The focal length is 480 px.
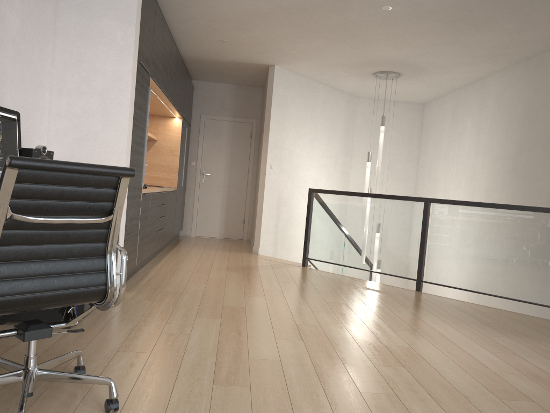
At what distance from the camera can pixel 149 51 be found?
428cm

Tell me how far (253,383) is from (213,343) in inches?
23.7

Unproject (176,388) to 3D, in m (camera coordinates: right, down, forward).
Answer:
(-0.46, 0.84, 2.21)

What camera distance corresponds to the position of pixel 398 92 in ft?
25.5

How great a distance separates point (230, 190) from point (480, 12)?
5.06 m

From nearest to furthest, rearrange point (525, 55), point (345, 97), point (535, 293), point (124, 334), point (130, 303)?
point (124, 334) → point (130, 303) → point (535, 293) → point (525, 55) → point (345, 97)

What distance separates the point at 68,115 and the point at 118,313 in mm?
1572

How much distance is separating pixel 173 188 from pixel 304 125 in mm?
2241

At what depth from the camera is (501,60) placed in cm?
564

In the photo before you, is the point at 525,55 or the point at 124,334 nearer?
the point at 124,334

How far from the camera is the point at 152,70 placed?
14.7ft

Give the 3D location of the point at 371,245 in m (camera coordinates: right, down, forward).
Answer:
(1.12, 0.45, 5.48)

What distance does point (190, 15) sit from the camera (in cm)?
504

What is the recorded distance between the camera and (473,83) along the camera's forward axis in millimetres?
6763

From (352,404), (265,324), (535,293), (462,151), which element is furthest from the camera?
(462,151)

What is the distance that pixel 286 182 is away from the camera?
716 cm

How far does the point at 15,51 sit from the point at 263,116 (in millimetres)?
4596

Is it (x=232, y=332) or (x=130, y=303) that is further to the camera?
(x=130, y=303)

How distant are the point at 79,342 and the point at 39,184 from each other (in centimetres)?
137

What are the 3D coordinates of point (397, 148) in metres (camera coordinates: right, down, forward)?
(2.19, -1.04, 8.55)

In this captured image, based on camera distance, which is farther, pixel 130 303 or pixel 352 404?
pixel 130 303

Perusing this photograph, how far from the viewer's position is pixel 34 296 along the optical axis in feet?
5.65

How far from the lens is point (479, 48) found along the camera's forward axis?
17.3 feet
